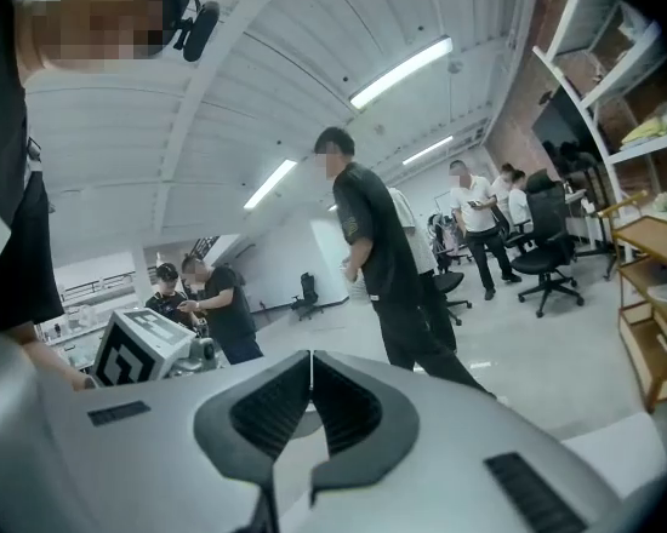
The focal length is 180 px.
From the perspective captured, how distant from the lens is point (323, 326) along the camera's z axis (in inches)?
138.07

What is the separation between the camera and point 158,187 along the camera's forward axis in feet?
5.514

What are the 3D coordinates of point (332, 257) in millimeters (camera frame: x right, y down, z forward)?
(-13, -245, 4916)

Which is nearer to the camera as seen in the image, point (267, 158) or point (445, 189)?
point (267, 158)

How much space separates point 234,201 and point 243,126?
173.5 centimetres

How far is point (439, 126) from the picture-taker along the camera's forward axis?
308.3 cm

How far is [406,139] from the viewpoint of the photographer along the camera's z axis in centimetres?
332.5

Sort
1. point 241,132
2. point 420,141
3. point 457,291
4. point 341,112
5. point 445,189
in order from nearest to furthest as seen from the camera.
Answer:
point 241,132, point 341,112, point 457,291, point 420,141, point 445,189

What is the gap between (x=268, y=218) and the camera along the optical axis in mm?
4647

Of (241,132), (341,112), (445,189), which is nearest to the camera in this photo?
(241,132)

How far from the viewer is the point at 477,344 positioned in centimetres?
131.9

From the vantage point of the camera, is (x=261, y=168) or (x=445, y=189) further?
(x=445, y=189)

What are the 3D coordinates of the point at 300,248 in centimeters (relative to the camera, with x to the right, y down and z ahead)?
(-88.5, -47.1, 481.3)

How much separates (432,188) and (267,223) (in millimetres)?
4676

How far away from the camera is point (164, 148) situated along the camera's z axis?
50.33 inches

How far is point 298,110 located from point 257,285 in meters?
5.009

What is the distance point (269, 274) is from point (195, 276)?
4.049m

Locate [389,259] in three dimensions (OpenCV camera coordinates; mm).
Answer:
(236, -27, 757)

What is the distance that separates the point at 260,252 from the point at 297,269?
1438mm

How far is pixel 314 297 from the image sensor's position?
4675 mm

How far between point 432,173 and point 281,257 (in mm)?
4870

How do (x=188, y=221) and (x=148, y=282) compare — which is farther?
(x=188, y=221)

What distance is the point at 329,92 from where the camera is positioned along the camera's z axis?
1.654 metres
